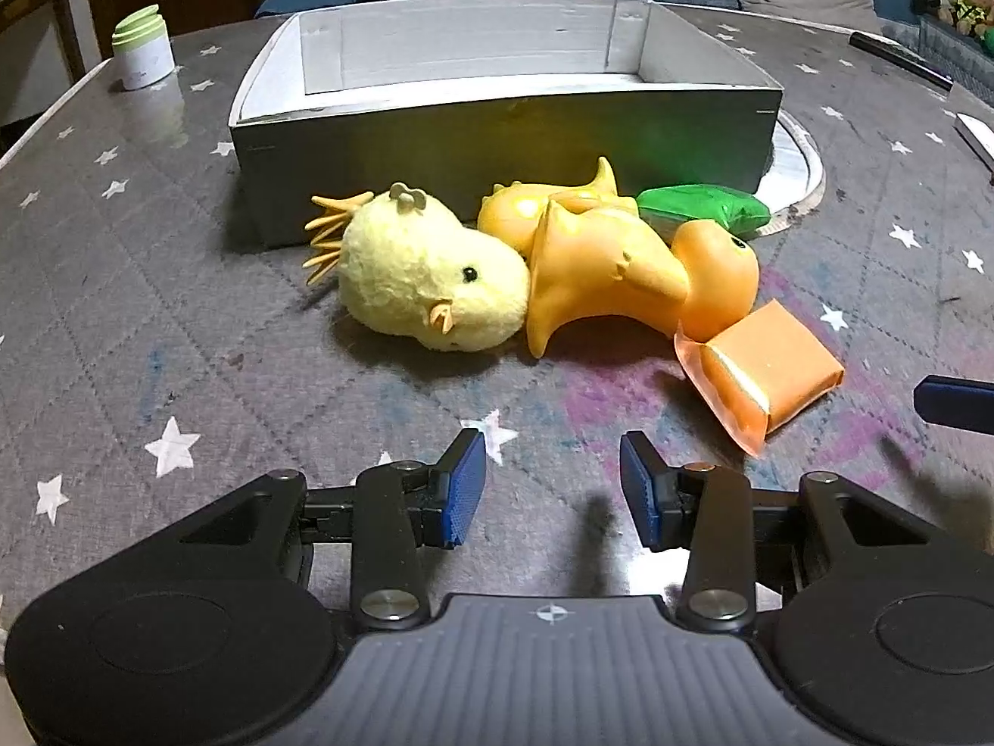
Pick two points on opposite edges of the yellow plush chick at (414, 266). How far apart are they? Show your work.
Real size: about 5.3 cm
Edges: (374, 330), (451, 210)
Size in pixels = sqrt((451 - 374)^2 + (330 - 210)^2) = 143 px
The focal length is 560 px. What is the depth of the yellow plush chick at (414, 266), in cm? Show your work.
Distance = focal length * real size / size in pixels = 560 * 5.3 / 143 = 20.8 cm
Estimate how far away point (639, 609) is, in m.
0.061
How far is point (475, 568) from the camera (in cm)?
16.1
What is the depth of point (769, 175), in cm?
35.2
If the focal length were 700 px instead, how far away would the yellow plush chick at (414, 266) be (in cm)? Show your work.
Distance = focal length * real size / size in pixels = 700 * 5.3 / 143 = 25.9 cm
